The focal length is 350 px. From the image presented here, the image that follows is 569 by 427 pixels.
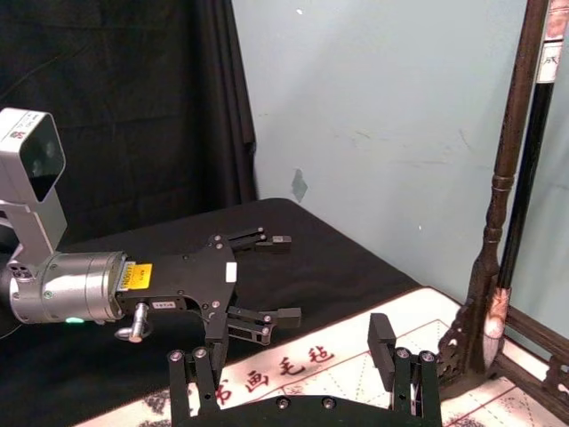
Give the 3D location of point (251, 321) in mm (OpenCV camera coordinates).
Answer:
(-26, 83, 269)

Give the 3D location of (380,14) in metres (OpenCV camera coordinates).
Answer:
(0.120, -0.253, 0.439)

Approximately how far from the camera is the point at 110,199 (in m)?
0.776

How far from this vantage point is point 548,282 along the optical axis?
33.4 cm

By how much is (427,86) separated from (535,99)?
22.2 cm

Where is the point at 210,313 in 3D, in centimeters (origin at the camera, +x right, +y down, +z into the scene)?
(-5.7, 7.6, 26.5)

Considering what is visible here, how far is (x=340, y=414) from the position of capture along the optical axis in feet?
0.322

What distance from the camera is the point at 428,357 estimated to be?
0.134 m

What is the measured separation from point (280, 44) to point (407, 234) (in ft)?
1.410

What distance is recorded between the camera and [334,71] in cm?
54.0

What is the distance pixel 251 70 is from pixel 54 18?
0.382 m

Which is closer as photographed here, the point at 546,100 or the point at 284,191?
the point at 546,100

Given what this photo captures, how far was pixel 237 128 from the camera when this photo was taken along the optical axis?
831mm

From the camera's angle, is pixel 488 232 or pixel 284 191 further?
pixel 284 191

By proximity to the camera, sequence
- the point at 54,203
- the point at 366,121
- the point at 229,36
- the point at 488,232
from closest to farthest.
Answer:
1. the point at 54,203
2. the point at 488,232
3. the point at 366,121
4. the point at 229,36

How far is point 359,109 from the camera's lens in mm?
511

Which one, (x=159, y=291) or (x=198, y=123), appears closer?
(x=159, y=291)

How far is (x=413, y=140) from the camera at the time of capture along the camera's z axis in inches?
17.22

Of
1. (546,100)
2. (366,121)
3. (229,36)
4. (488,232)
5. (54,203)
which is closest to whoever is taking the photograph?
(546,100)

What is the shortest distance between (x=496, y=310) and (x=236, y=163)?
0.694 meters

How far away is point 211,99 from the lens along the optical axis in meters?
0.805

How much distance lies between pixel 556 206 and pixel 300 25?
474mm

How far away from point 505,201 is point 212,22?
2.359 ft
